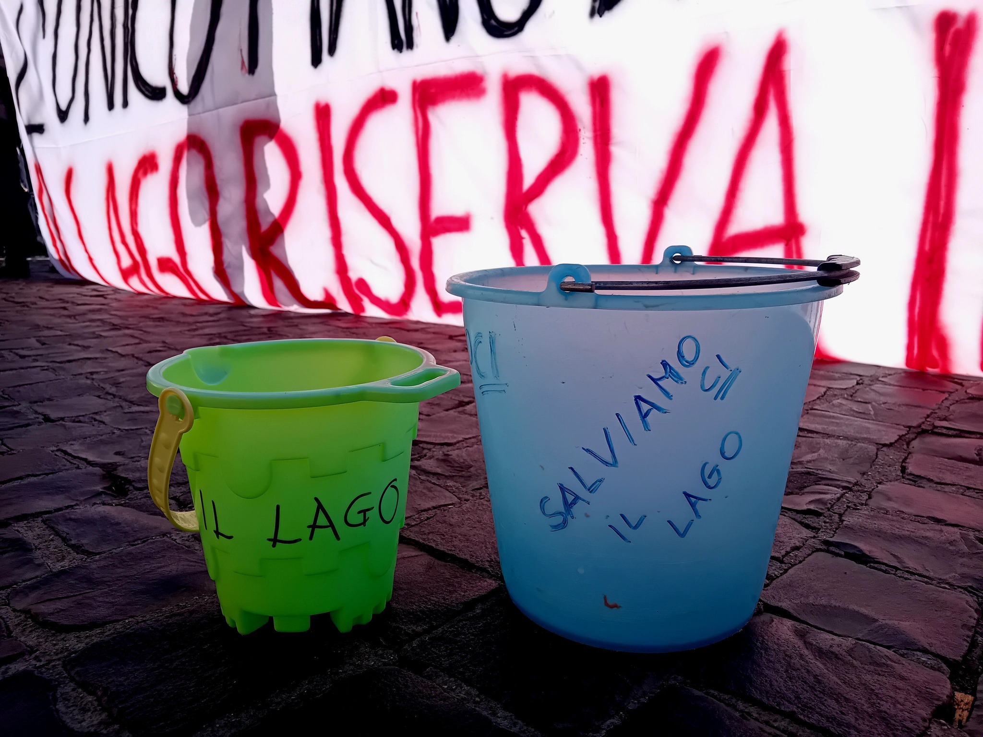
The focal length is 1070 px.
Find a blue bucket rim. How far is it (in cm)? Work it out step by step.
Position in the image: (638, 299)
Opposite edges: (446, 287), (842, 290)
Size in pixels = √((842 - 446)² + (290 - 287)²) = 396 px
True size ≈ 24.5 cm
Depth = focal length · true size / size in pixels = 1070 · 24.5 / 396 = 66.2 cm
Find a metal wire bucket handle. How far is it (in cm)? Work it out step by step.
Position in the image: (822, 274)
Opposite edges: (559, 286), (857, 265)
Size in pixels = √((857 - 559)² + (286 - 265)²) = 299 px
True size ≈ 18.6 cm
Depth = focal length · true size / size in pixels = 1070 · 18.6 / 299 = 66.6 cm
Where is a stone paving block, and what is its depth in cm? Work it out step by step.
Position in the image: (875, 605)
Opposite edges: (773, 582), (971, 629)
Size in pixels = √((971 - 773)² + (629 - 582)²) = 204 px
True size ≈ 15.3 cm
Depth = focal length · true size / size in pixels = 1070 · 15.3 / 204 = 80.2 cm
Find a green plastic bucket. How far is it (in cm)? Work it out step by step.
Position in the image: (294, 471)
Opposite edges: (291, 630), (297, 341)
Size in pixels = √((297 - 291)² + (630 - 341)²) = 289 px
True size ≈ 20.0 cm
Depth = focal length · true size / size in pixels = 1070 · 20.0 / 289 = 74.0 cm
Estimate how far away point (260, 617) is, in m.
0.766
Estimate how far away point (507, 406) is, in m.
0.722
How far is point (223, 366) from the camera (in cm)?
82.5
